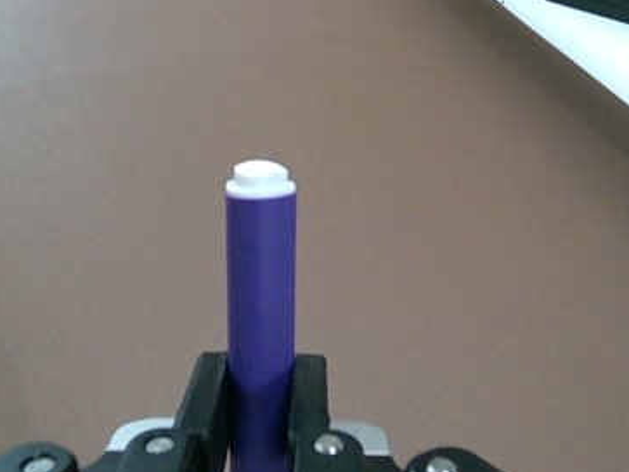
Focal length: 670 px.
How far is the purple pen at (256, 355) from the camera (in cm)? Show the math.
Actual size: about 1.4 cm
Endpoints: (229, 355), (293, 355)
Apparent size = 293 - 229 = 64 px
Depth = focal length * actual size / apparent size = 670 * 1.4 / 64 = 14.7 cm
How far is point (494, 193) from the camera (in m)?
0.47
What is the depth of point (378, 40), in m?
0.58
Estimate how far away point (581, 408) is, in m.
0.36
